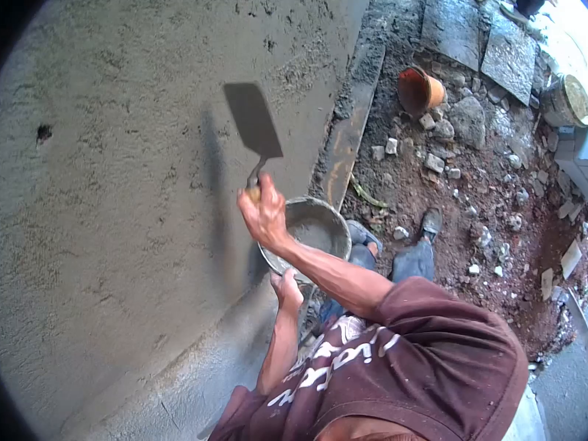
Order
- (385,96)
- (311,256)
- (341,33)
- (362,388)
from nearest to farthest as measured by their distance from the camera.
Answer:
(362,388) < (311,256) < (341,33) < (385,96)

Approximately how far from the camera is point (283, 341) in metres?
0.449

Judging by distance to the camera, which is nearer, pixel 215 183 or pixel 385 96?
pixel 215 183

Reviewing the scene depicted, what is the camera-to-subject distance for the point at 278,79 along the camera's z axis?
0.456 metres

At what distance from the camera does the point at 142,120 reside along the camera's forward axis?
0.216 m

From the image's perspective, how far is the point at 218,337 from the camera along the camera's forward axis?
2.298ft

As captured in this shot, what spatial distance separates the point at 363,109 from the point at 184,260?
110.9cm

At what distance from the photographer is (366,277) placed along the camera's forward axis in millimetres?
360

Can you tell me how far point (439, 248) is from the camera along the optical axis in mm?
1156

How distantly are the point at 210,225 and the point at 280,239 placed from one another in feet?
0.534

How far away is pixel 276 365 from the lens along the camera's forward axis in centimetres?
40.7

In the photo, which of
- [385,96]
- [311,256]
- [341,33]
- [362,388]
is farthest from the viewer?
[385,96]

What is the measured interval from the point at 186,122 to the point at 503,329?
1.515 feet

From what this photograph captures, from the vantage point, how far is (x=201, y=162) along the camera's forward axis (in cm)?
35.4

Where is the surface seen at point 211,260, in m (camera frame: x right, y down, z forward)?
(-0.185, 0.089, 0.480)

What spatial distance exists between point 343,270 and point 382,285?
71 mm

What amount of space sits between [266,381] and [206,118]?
1.639ft

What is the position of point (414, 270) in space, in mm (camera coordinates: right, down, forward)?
(377, 159, 625)

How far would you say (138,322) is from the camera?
295 millimetres

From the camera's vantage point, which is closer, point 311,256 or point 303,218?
point 311,256

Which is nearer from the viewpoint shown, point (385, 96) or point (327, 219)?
point (327, 219)

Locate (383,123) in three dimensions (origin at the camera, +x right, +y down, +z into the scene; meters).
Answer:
(0.485, -0.541, 1.107)

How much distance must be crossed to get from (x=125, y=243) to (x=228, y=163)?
0.251 m
